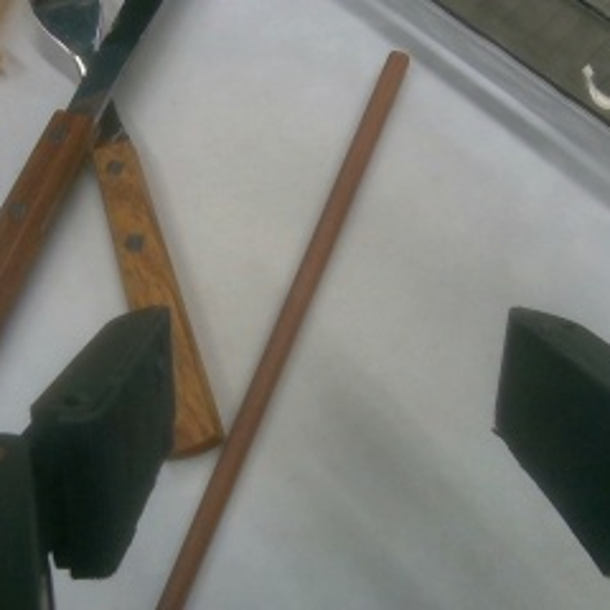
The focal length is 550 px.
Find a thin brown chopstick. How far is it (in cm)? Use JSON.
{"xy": [326, 232], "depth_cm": 16.9}
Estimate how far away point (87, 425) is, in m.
0.066
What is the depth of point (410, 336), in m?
0.159
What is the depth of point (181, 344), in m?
0.148
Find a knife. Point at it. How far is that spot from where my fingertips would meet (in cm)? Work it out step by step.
Where the fingertips would meet: at (330, 337), depth ~ 11.2 cm
Knife: at (151, 285), depth ~ 15.3 cm
Forward = object depth - fingertip depth = 15.3 - 11.2 = 4.1 cm
Right of the fingertips ~ -4.6 cm
Down from the fingertips ~ -1.2 cm
Total distance = sqrt(forward**2 + right**2 + down**2) = sqrt(4.1**2 + (-4.6)**2 + (-1.2)**2) = 6.3 cm
